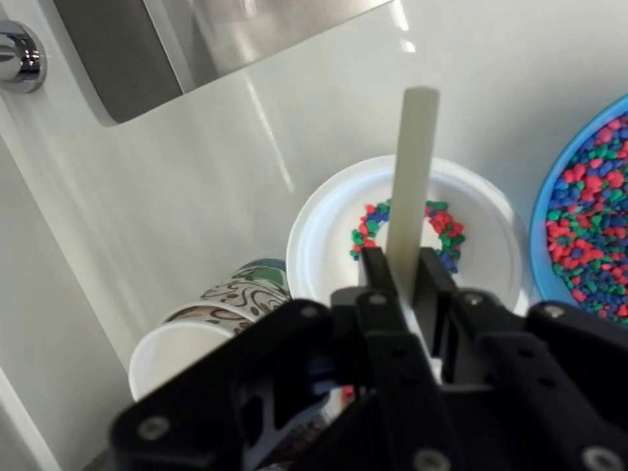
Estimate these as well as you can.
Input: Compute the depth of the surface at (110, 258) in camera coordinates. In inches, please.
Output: It's 16.7 in away.
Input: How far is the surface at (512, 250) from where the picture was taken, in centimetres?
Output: Estimated at 30.3 cm.
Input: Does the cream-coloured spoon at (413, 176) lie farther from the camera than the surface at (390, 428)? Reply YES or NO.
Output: YES
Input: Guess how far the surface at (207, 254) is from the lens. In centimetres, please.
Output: Approximately 40.1 cm.
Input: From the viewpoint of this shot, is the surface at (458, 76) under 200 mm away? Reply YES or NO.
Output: NO
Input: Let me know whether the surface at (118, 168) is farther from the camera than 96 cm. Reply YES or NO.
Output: NO
